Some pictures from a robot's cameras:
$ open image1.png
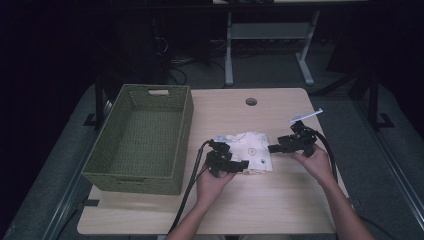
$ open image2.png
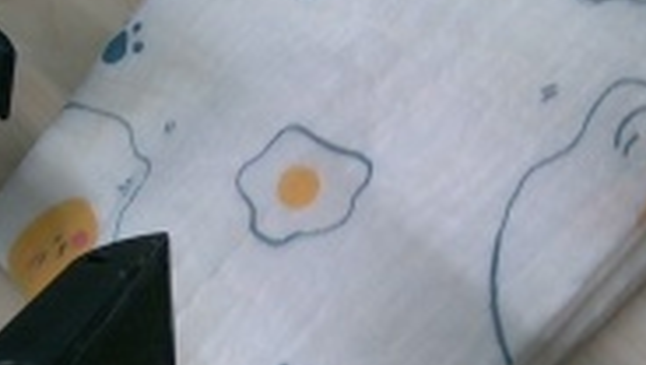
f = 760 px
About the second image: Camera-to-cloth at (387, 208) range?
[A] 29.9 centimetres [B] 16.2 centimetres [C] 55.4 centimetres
B
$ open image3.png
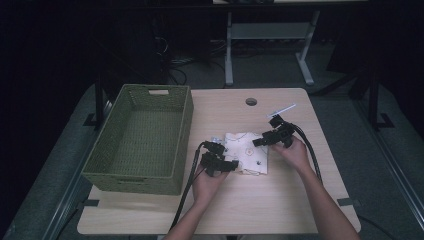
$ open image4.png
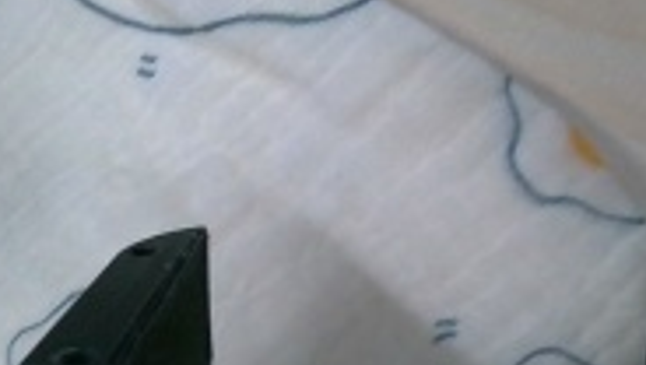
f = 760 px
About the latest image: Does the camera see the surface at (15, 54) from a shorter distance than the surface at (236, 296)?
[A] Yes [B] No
B
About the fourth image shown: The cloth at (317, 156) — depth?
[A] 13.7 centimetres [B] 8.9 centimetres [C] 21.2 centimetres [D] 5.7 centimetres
A
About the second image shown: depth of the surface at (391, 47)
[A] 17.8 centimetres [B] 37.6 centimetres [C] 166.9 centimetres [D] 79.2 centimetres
A
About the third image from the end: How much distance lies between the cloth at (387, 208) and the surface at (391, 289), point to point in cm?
1.8 centimetres
